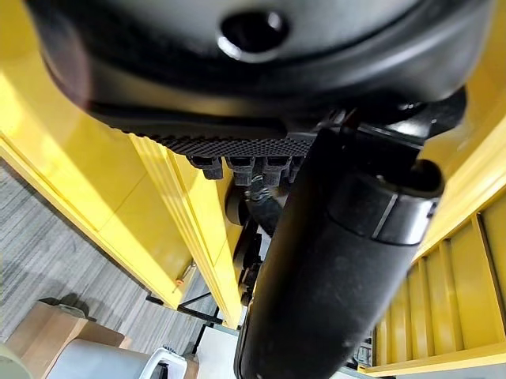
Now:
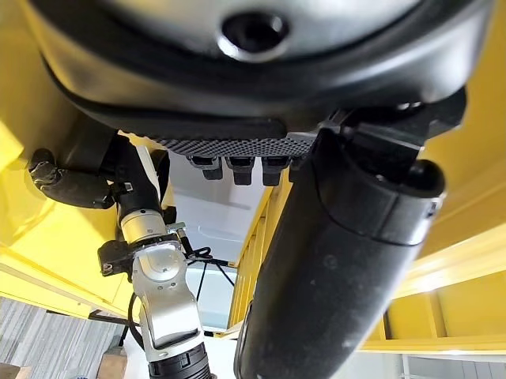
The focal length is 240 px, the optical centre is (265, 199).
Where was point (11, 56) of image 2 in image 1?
hidden
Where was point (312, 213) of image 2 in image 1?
on the gripper
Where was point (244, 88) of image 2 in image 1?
on the gripper
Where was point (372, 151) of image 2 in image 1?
on the gripper
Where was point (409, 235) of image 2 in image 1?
on the gripper
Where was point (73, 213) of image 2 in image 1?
hidden
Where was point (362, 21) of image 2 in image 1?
on the gripper
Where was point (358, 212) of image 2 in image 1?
on the gripper
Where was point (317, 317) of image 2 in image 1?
on the gripper
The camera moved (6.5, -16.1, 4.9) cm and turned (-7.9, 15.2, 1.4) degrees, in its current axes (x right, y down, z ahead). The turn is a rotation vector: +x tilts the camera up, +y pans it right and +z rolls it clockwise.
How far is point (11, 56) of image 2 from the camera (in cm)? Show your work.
In image 1: hidden, so can't triangulate
Depth ≈ 22.8 cm
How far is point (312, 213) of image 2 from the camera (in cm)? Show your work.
In image 1: it moves with the camera, so can't triangulate
Depth ≈ 6.6 cm
